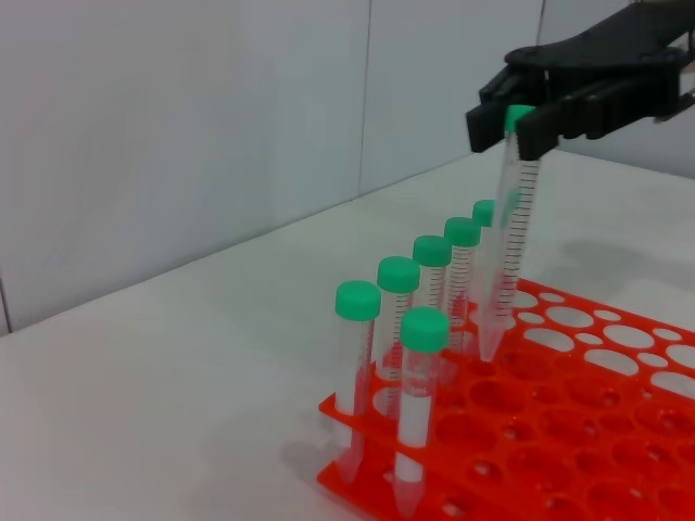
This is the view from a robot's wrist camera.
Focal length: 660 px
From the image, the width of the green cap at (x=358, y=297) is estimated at 20 mm.
